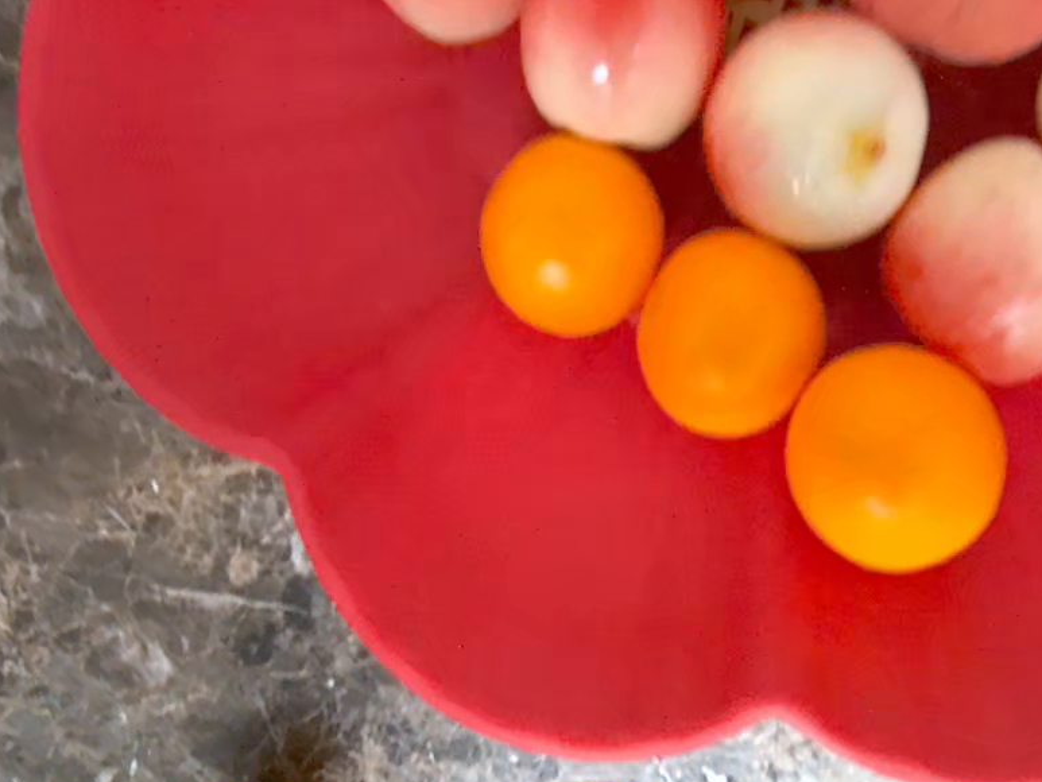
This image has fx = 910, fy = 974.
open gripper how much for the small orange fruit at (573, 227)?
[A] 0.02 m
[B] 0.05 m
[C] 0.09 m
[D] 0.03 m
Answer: D
